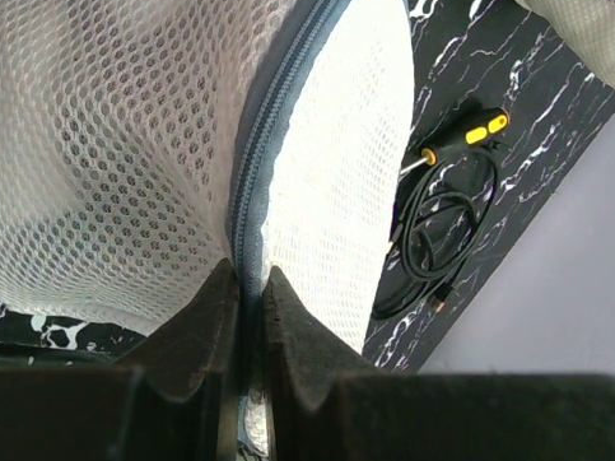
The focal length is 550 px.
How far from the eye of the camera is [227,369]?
8.6 centimetres

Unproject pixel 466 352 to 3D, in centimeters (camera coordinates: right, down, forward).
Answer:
(20.8, 16.0, 75.3)

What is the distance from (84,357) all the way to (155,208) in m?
0.253

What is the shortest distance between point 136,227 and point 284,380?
8.2cm

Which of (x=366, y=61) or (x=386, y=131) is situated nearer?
(x=366, y=61)

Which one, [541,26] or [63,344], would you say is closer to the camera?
[63,344]

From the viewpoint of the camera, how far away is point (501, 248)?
2.222ft

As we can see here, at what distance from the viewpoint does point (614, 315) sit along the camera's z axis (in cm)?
67.0

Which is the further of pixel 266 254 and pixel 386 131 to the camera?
pixel 386 131

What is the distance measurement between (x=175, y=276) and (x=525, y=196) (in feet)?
1.868

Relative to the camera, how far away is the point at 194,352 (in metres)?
0.087

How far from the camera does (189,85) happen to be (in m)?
0.127

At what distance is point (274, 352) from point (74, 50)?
106 millimetres

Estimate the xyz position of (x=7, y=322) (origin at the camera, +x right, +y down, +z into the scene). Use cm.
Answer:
(-16.8, 5.2, 29.5)

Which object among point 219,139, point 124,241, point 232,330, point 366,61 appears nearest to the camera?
point 232,330

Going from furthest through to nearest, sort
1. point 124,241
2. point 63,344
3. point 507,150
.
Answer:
point 507,150
point 63,344
point 124,241

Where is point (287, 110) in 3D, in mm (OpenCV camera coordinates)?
(-4, -25, 113)

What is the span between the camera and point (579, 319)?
688 mm

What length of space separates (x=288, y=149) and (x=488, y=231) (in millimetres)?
547

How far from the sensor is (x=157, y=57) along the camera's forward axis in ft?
0.438

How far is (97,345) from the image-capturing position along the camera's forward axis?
34.9 centimetres

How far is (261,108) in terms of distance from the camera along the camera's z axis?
111 mm

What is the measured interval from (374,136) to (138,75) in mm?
97
